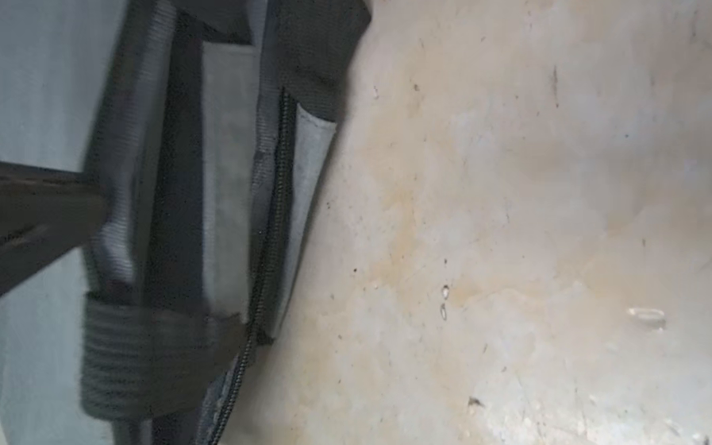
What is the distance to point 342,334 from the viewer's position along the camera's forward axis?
22.5cm

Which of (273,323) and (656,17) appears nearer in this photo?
(656,17)

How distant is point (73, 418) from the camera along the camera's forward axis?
244 millimetres

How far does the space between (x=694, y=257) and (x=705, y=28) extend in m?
0.05

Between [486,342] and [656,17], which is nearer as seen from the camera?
[656,17]

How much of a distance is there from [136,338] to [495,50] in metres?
0.15

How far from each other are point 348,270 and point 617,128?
4.67 inches

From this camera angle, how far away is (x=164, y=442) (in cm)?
23.3

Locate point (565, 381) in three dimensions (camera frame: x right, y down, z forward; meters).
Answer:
(0.063, 0.044, 0.156)

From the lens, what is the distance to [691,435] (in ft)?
0.43

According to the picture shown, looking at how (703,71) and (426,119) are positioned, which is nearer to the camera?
(703,71)

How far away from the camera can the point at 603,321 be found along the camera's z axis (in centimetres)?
14.4

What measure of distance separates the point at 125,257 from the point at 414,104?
0.10m

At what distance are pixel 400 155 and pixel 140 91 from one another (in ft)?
0.27

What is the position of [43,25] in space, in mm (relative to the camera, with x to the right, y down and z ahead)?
(-125, -77, 242)

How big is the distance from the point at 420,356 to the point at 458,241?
0.04m

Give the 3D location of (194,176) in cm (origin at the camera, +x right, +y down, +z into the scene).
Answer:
(-5.2, -1.6, 19.4)

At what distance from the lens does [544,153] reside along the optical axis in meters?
0.15

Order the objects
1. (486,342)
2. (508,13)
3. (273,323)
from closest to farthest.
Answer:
(508,13)
(486,342)
(273,323)

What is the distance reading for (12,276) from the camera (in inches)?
6.88

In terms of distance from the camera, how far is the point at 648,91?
12.6 cm

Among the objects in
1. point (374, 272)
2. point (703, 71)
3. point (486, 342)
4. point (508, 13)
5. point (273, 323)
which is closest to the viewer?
point (703, 71)

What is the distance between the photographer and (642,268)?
13.3 cm
